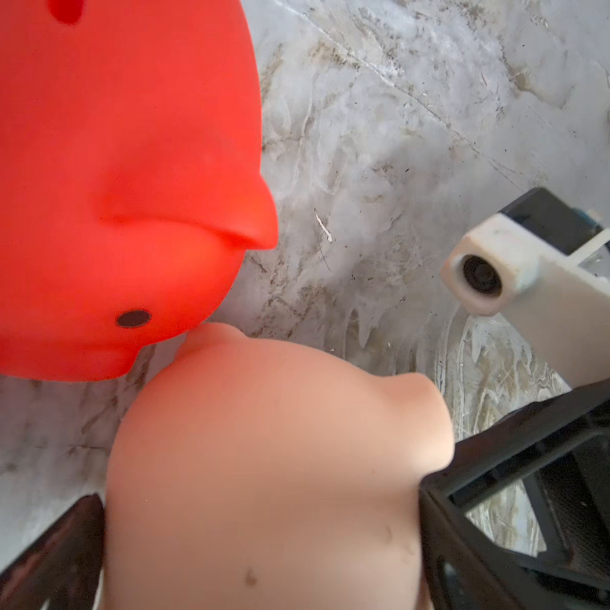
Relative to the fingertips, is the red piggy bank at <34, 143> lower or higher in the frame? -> higher
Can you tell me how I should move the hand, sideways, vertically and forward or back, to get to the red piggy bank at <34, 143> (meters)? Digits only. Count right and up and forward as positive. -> [-0.04, 0.09, 0.00]
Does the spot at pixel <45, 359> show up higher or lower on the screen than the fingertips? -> higher
